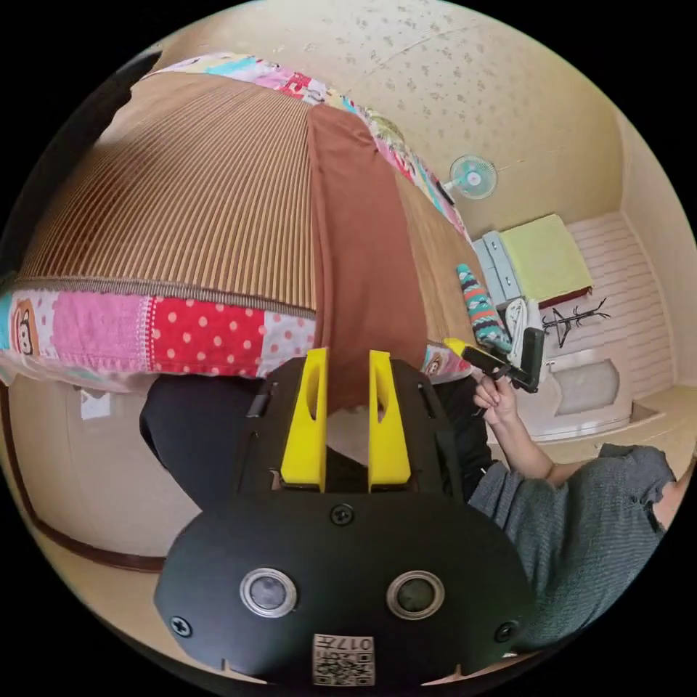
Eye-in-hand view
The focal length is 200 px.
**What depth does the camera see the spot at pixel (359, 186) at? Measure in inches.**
About 16.3 inches from the camera.

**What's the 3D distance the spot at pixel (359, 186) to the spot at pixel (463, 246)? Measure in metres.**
That's roughly 1.054 metres.

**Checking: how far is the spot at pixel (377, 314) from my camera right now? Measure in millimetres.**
The spot at pixel (377, 314) sits about 341 millimetres away.

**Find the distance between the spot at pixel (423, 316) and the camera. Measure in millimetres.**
Roughly 421 millimetres from the viewpoint.

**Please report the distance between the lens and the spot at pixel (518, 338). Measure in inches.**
33.6 inches from the camera.

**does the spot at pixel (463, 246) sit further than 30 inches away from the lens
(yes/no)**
Yes.

